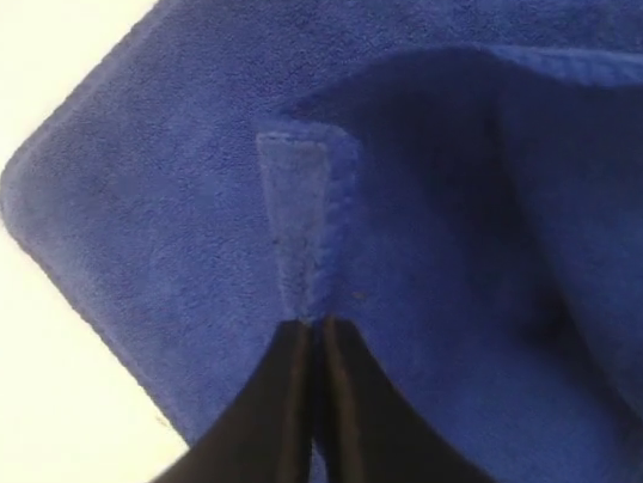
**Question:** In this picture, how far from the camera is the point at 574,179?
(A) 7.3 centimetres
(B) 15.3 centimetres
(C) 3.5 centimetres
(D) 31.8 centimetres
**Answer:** B

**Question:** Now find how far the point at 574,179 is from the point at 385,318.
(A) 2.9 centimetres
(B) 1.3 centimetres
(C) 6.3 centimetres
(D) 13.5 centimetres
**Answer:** C

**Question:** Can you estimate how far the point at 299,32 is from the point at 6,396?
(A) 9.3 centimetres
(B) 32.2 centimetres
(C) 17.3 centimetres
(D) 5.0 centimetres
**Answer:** C

